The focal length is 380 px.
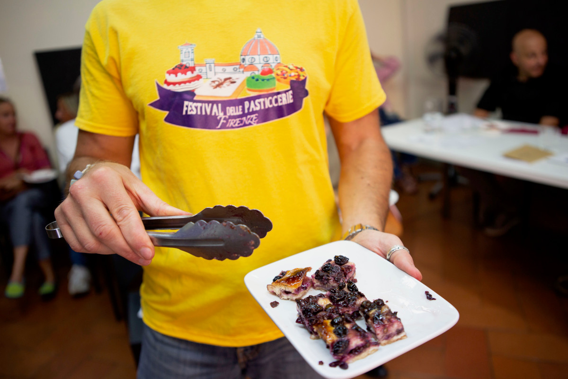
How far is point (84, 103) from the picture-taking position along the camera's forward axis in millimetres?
855

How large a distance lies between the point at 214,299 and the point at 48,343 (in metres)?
2.20

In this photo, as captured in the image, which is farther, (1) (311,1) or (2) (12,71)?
(2) (12,71)

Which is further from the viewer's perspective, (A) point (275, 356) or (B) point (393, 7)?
(B) point (393, 7)

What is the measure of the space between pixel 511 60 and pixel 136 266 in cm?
360

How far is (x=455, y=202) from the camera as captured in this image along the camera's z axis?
12.6ft

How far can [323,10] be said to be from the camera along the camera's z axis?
878 mm

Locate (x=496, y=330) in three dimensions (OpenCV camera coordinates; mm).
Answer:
(1216, 808, 2164)

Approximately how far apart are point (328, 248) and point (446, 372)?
1521 mm

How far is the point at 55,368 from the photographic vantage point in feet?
7.41

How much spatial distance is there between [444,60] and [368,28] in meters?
2.55

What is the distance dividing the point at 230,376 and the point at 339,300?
45cm

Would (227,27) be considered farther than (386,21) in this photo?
No

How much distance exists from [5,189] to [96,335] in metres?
1.20

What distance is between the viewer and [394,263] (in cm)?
74

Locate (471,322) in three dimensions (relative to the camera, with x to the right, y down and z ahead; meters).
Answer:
(1.10, 0.78, 2.23)

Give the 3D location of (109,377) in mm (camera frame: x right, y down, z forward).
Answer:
(-1003, 1077, 2172)

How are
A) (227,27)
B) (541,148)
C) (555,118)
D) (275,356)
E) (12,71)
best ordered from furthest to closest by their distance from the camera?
1. (555,118)
2. (541,148)
3. (12,71)
4. (275,356)
5. (227,27)

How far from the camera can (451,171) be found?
396 cm

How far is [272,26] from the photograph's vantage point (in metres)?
0.83

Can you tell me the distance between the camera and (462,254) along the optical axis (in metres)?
2.90

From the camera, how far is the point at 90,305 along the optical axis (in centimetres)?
283

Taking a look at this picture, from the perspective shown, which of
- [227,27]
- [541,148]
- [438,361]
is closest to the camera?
[227,27]
